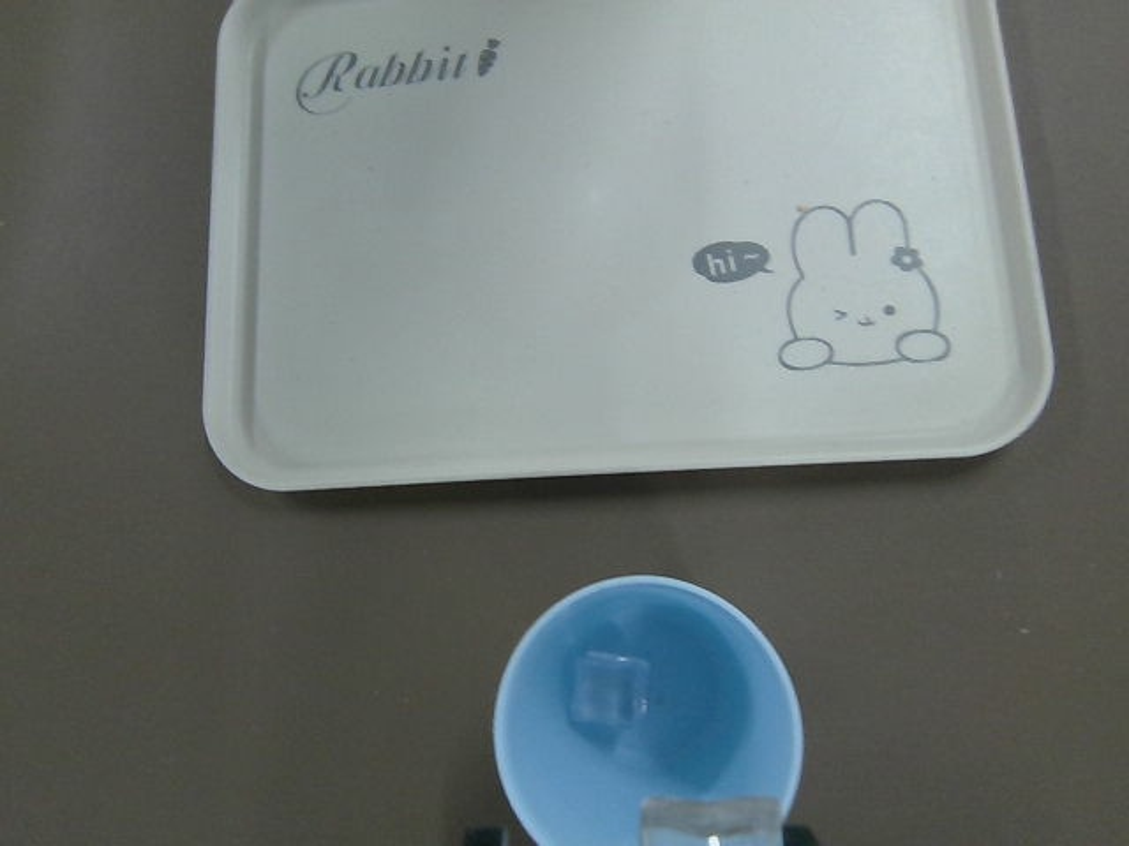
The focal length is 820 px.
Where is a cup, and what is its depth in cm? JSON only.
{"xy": [715, 714], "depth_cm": 26.5}
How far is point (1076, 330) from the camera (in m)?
0.289
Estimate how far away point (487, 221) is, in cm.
32.3
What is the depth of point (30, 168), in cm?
35.5
